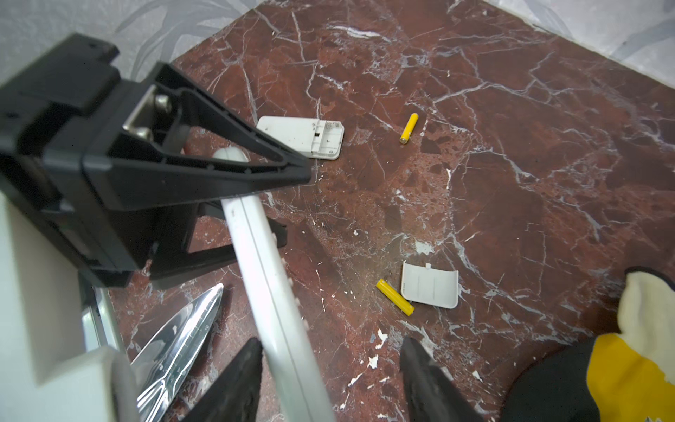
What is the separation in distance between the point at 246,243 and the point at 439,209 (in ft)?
0.817

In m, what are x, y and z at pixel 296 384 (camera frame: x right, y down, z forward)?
(-0.011, 0.056, 0.083)

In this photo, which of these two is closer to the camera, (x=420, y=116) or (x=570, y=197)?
(x=570, y=197)

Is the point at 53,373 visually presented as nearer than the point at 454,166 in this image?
Yes

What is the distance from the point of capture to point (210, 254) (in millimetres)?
139

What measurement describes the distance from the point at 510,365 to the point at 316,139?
0.313 metres

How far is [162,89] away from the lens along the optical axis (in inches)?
3.89

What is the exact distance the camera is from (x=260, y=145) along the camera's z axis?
0.396ft

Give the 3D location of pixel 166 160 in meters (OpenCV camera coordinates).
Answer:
(-0.060, -0.018, 0.088)

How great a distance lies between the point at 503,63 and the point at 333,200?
31.7 centimetres

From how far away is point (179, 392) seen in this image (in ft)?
0.826

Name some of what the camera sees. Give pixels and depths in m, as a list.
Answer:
- white battery cover (430, 289): 0.252 m

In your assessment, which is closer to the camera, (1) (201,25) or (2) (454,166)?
(2) (454,166)

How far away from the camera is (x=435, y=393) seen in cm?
6.5

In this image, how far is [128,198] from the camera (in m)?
0.083

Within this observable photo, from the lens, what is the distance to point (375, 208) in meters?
0.296

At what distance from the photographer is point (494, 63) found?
35.2 cm

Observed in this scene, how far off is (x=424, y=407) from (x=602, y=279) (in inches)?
11.52
